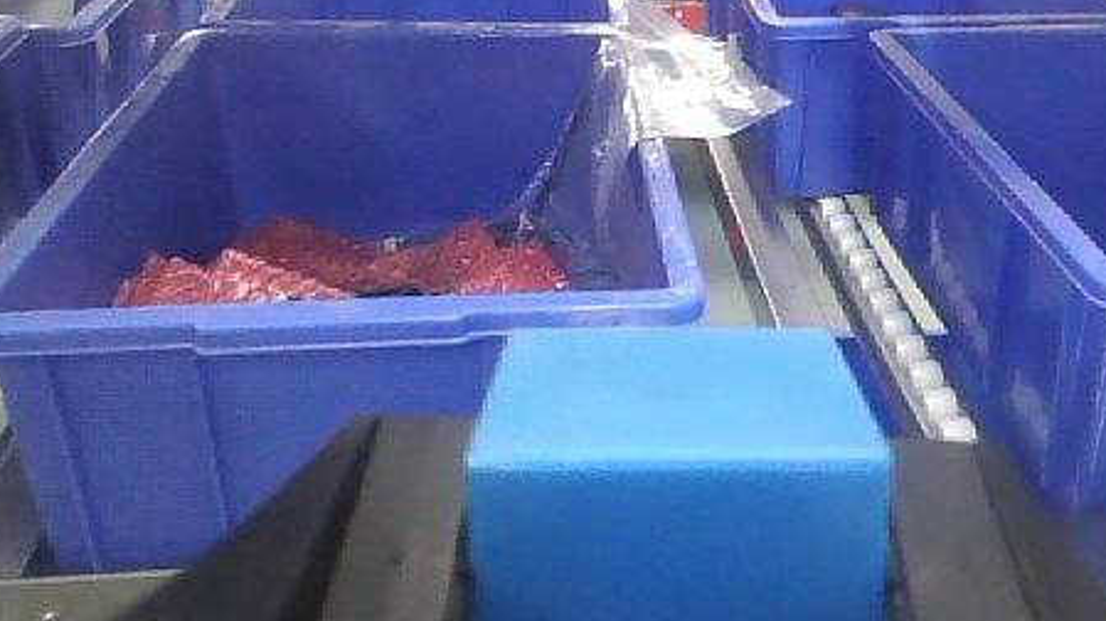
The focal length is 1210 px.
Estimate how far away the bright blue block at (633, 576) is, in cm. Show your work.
Actual span ~ 3.2 cm
Edges: (477, 580), (886, 572)
Apparent span = sqrt((886 - 477)**2 + (580 - 572)**2) = 409 px
Depth = focal length * actual span / apparent span = 1210 * 3.2 / 409 = 9.5 cm
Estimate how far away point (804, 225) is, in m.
1.040
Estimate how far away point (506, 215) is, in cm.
100.1
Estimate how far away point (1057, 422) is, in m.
0.661
